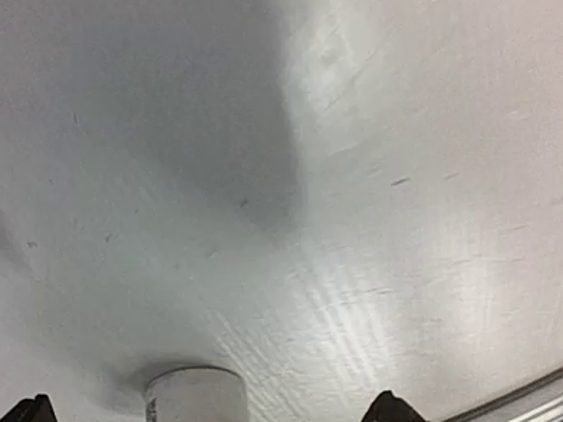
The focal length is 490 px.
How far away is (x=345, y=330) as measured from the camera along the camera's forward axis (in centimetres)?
16.1

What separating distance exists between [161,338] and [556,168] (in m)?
0.131

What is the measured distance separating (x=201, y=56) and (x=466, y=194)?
0.267ft

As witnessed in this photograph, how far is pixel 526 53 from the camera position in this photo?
0.341ft

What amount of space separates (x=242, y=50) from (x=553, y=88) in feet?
0.268

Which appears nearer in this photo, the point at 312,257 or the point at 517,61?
the point at 517,61

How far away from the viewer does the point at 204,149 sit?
105mm

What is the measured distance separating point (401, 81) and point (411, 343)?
0.109m

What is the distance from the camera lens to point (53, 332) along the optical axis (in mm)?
137

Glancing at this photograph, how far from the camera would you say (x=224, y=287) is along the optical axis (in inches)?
5.32

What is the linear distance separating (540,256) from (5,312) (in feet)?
0.581

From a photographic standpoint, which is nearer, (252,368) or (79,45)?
(79,45)

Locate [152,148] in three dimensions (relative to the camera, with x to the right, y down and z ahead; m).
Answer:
(-0.028, -0.013, 0.102)

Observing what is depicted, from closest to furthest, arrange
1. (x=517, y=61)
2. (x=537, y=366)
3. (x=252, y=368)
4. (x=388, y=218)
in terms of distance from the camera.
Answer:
(x=517, y=61) < (x=388, y=218) < (x=252, y=368) < (x=537, y=366)

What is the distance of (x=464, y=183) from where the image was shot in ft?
0.416

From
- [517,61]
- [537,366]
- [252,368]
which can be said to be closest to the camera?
[517,61]

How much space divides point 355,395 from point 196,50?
0.524 ft

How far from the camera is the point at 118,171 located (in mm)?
104

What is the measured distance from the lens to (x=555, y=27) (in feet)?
0.330

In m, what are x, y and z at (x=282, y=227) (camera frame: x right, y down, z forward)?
(0.000, 0.004, 0.124)

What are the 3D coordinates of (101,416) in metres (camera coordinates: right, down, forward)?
(-0.070, 0.085, 0.177)

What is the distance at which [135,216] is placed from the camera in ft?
0.371

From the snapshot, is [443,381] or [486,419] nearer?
[443,381]
